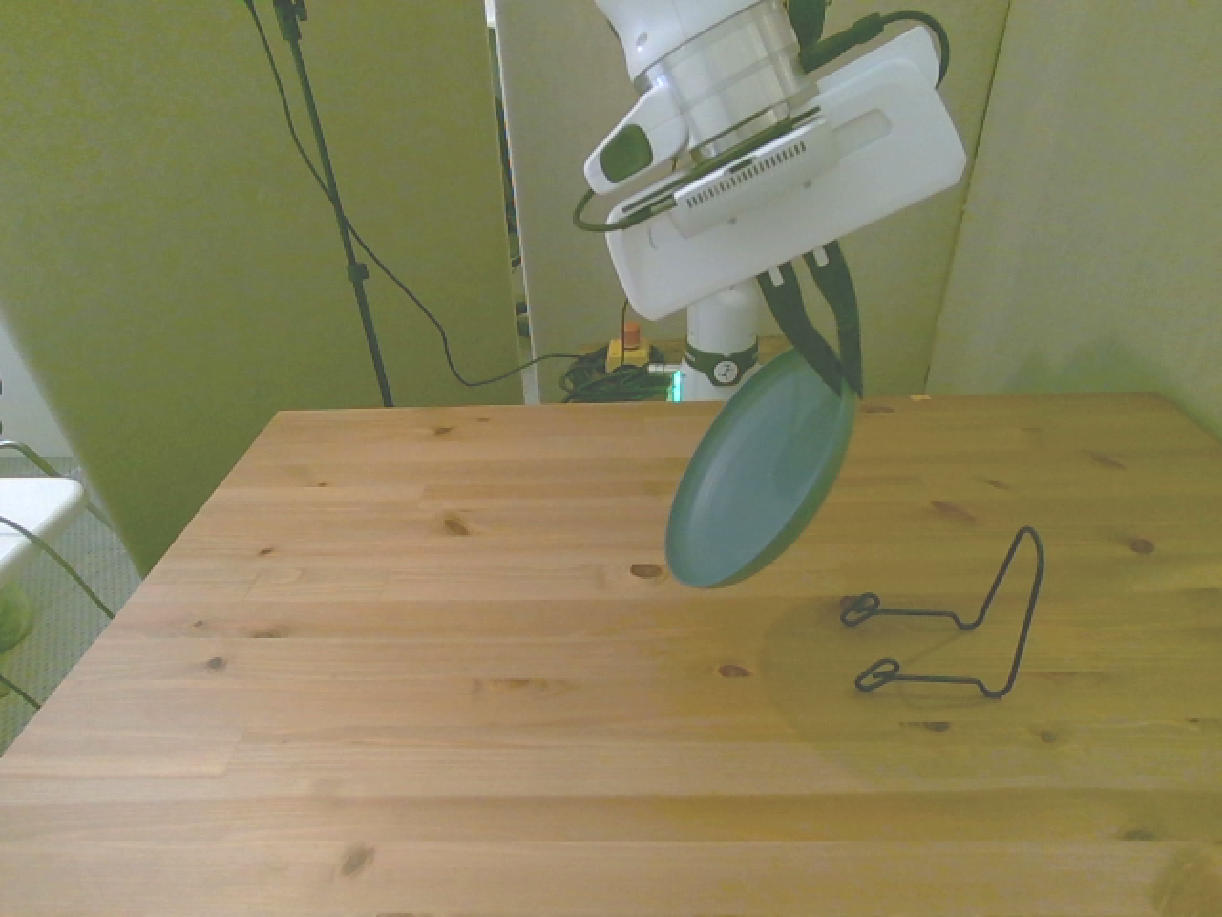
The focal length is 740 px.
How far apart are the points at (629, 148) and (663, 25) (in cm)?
6.1
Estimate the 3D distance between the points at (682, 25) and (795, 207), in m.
0.11
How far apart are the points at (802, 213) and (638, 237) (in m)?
0.10
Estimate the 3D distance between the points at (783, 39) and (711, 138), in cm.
5.7
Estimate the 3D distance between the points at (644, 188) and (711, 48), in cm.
7.9
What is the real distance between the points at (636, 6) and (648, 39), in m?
0.02
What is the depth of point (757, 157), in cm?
40.3
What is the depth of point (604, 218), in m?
0.43
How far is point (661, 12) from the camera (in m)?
0.36
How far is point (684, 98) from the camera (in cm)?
37.7
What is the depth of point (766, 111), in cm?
38.6
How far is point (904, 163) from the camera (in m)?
0.39
